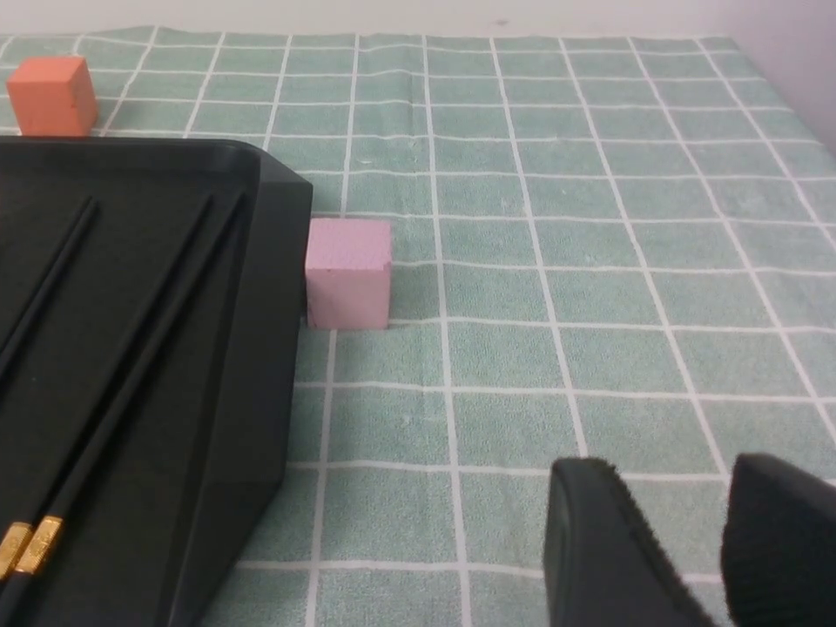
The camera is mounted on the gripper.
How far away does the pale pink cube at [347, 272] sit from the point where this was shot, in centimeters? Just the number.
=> 33.6
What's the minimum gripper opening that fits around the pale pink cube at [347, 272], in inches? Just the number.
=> 1.4
